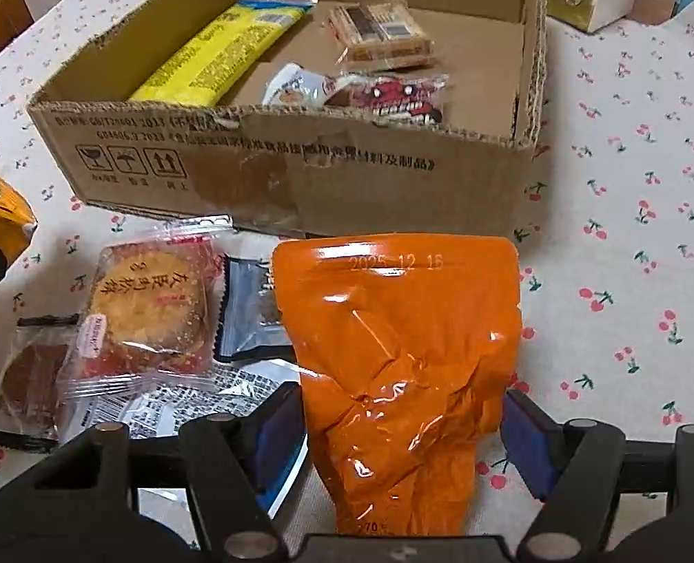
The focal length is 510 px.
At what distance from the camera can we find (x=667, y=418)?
0.610 ft

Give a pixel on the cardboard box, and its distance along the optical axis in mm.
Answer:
(298, 164), 211 mm

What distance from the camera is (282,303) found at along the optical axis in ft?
0.46

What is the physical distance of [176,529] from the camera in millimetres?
178

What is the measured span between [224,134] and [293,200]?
0.04m

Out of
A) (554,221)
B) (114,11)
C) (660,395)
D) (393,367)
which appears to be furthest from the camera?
(114,11)

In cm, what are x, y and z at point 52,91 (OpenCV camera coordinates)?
(-16.5, -10.3, 23.6)

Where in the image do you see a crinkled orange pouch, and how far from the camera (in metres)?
(404,357), 0.132 metres

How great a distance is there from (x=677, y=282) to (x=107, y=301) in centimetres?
27.7

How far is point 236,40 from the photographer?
317 millimetres

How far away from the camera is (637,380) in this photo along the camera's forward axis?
0.20 m

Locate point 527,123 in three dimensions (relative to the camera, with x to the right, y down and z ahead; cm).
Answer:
(6.9, -6.1, 18.3)

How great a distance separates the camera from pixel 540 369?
206mm

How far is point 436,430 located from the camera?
0.409ft

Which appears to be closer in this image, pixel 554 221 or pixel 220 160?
pixel 220 160

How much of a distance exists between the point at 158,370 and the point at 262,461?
123 mm

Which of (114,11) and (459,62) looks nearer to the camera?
(459,62)

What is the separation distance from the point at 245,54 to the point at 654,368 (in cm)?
29.7

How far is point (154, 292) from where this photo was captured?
0.22 meters
